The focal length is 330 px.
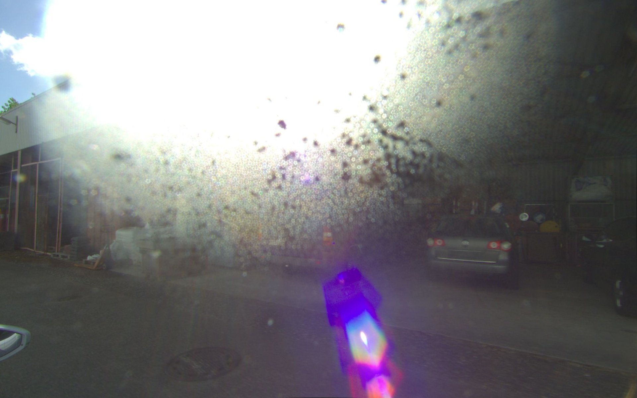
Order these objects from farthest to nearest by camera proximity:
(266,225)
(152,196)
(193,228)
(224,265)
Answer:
(152,196), (193,228), (224,265), (266,225)

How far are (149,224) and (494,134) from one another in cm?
1287

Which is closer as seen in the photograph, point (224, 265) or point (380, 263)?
point (224, 265)

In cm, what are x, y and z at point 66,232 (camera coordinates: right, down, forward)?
(-1007, 104, 1300)

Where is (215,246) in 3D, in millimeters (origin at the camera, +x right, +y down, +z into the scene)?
(-2779, 1073, 8757)

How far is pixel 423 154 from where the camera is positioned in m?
15.7

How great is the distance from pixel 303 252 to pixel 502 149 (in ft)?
39.5

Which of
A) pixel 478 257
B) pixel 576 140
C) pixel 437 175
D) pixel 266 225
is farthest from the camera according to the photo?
pixel 437 175

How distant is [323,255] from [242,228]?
9.26 feet

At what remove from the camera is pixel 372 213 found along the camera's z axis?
318 inches

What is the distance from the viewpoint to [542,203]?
15450mm

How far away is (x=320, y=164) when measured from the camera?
64.5ft

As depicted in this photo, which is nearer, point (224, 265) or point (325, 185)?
point (325, 185)

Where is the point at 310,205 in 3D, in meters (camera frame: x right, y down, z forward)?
(-0.23, 0.00, 9.01)

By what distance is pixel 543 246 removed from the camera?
10.4 metres

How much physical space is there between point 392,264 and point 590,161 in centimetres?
1143

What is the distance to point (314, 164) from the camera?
63.4ft

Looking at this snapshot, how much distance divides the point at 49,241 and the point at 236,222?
7898 millimetres

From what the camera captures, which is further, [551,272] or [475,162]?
[475,162]

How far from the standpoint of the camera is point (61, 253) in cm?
1046

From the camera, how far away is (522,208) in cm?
1451

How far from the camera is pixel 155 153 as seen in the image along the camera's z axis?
1983cm

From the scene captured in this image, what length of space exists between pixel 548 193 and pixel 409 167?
678 centimetres
